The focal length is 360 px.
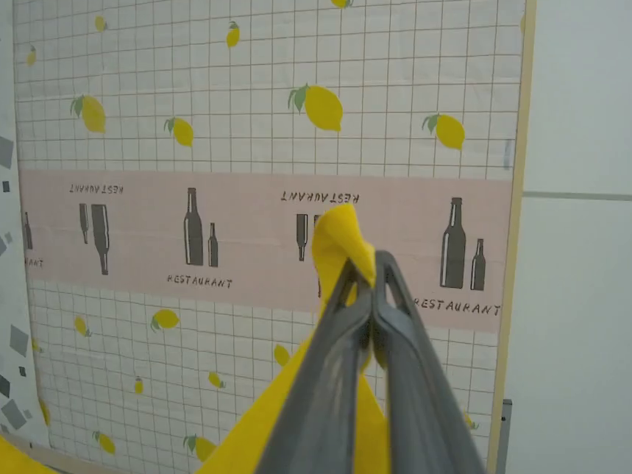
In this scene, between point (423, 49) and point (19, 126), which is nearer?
point (423, 49)

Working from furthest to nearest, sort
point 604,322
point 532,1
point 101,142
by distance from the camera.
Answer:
point 101,142 → point 604,322 → point 532,1

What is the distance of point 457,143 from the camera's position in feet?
2.178

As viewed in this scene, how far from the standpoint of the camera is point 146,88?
86.9 centimetres

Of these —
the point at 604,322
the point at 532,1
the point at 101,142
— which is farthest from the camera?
the point at 101,142

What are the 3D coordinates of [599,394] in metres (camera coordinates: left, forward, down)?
(-0.670, 0.786, 0.374)

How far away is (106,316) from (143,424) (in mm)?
302

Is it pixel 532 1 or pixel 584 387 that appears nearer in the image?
pixel 532 1

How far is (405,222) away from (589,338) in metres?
0.530

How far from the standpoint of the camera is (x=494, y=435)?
708 millimetres

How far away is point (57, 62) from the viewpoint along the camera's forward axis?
944 mm

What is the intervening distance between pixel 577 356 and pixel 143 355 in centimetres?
106.6

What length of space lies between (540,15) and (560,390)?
86.6cm

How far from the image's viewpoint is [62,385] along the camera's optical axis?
3.623ft

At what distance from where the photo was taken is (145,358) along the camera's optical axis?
3.227 ft

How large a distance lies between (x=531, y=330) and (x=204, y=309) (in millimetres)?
778

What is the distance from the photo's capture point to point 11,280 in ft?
3.635

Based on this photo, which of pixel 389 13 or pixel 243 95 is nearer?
pixel 389 13

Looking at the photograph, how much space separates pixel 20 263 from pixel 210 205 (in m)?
0.629

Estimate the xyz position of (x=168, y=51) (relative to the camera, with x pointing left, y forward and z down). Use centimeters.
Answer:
(32.5, 83.9, -41.2)

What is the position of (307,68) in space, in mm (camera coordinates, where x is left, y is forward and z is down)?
(15, 742, -343)

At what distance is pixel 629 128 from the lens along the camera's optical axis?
694 mm

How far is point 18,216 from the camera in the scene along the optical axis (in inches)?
41.71
